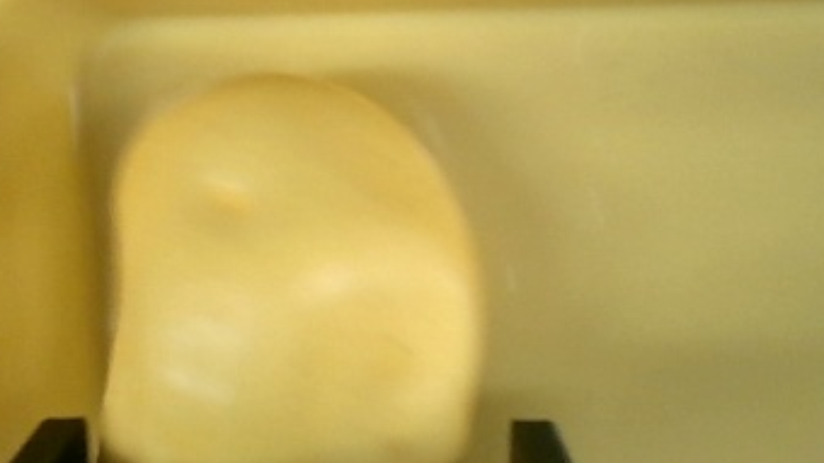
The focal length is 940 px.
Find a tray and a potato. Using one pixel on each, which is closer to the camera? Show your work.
Tray: at (769, 110), depth ≈ 18.0 cm
Potato: at (294, 362), depth ≈ 13.9 cm
Comparison: 13.9 < 18.0
Closer to the camera: potato
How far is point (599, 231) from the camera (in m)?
0.19
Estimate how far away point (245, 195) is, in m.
0.14
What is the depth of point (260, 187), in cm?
14.4
